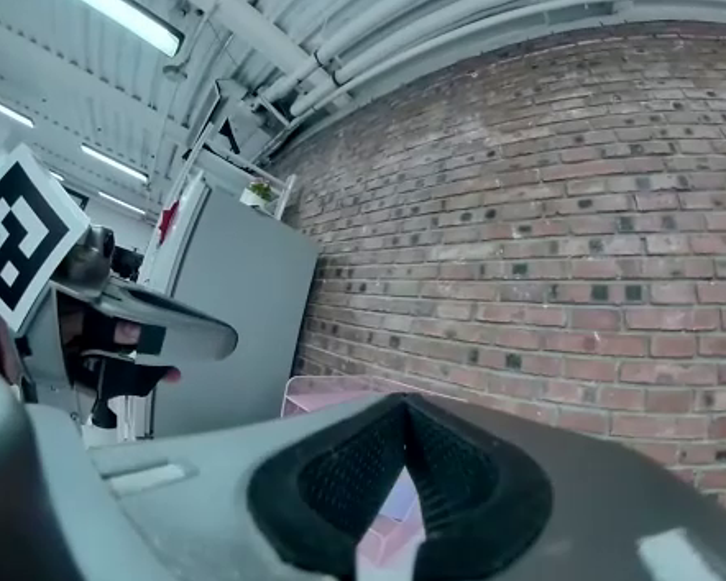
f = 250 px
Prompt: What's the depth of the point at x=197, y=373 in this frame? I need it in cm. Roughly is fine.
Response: Looks like 75 cm.

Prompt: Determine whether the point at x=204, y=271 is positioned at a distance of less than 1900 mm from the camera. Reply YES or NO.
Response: YES

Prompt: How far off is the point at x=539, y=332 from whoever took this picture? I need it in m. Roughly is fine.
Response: Roughly 0.50 m from the viewpoint.

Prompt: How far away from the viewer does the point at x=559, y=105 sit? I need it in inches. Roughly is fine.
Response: 21 in from the camera.

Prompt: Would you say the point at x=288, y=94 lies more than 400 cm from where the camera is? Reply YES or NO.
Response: NO

